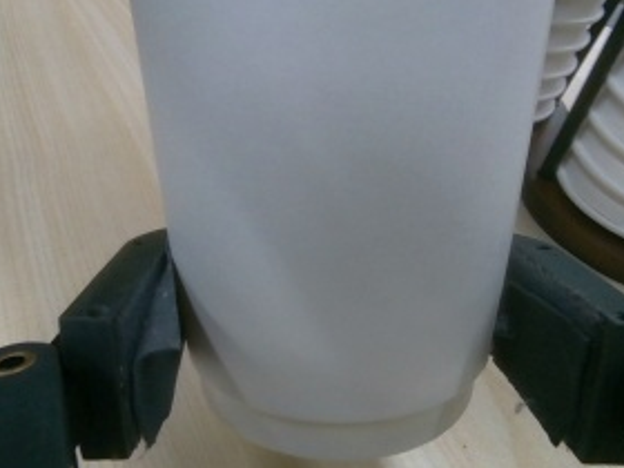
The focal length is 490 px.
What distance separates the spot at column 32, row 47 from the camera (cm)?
26.7 centimeters
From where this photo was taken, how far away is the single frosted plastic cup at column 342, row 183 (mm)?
59 millimeters
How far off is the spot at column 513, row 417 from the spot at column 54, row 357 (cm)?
13.5 centimeters
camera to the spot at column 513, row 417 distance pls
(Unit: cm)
14.8 centimeters
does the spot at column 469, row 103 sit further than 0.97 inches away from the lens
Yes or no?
Yes
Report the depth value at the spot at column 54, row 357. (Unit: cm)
5.9 centimeters
